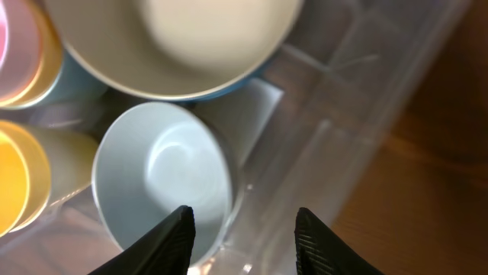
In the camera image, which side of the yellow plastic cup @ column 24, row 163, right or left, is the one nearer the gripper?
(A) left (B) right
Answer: (B)
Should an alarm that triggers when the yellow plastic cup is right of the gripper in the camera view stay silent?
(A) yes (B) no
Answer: (A)
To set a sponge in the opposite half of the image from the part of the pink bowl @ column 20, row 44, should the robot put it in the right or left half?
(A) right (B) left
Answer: (A)
